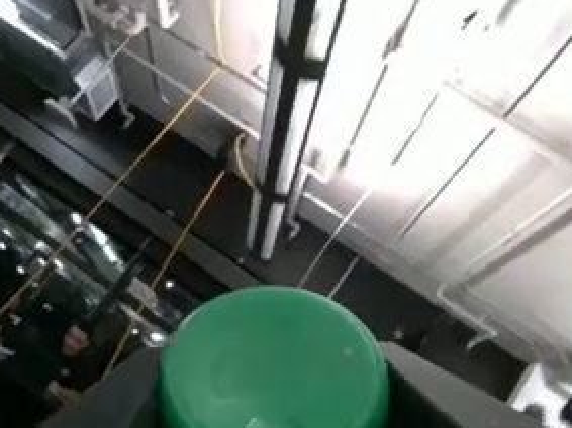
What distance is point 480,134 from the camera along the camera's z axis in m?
3.162

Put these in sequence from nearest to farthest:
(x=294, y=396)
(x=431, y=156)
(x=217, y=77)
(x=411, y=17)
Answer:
(x=294, y=396)
(x=411, y=17)
(x=431, y=156)
(x=217, y=77)

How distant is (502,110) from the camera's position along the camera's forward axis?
2.950 m

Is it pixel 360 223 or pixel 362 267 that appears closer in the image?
pixel 360 223

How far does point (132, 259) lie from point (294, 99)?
2.871 m

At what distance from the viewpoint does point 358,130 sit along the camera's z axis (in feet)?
12.036

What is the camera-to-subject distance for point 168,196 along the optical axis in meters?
5.215

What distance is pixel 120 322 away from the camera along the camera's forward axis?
4.734 metres

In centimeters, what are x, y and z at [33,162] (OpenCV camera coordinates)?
(-208.1, -42.7, 522.7)

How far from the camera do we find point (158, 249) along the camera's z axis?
5049 mm

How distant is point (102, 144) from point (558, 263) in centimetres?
348.3

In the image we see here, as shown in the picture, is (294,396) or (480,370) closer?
(294,396)

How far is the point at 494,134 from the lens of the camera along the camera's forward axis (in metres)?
3.124

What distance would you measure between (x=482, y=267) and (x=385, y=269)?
99.7 centimetres

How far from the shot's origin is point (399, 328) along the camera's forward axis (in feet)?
16.118

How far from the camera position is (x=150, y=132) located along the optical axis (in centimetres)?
538.4

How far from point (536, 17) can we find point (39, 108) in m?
4.104

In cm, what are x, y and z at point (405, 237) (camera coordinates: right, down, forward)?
(76.7, 16.0, 441.1)

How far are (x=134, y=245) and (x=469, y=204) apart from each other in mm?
2573

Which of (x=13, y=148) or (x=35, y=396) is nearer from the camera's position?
(x=35, y=396)

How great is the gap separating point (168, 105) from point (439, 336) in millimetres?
2718

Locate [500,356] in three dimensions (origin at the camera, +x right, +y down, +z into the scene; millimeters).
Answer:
(1563, 1058, 4943)

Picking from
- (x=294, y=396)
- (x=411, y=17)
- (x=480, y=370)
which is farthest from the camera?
(x=480, y=370)
